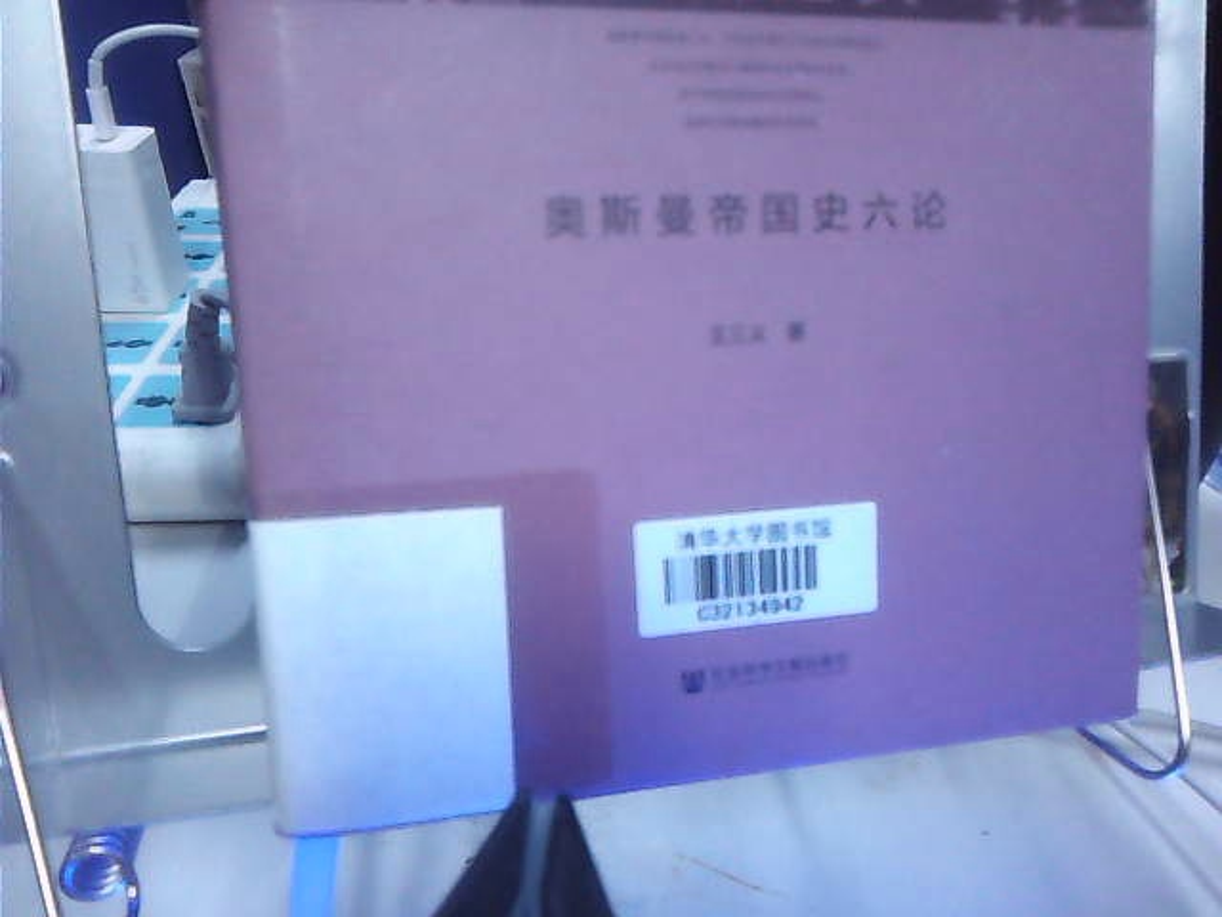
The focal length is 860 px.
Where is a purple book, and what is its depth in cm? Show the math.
Pixel: (671, 383)
Edges: (243, 416), (1144, 416)
Size in the image = 1144 − 243 = 901 px
Real size ≈ 13.5 cm
Distance from the camera = focal length × real size ÷ size in the image = 860 × 13.5 ÷ 901 = 12.9 cm
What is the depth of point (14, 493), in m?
0.172
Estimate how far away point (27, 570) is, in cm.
17.5
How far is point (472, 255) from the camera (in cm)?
11.4
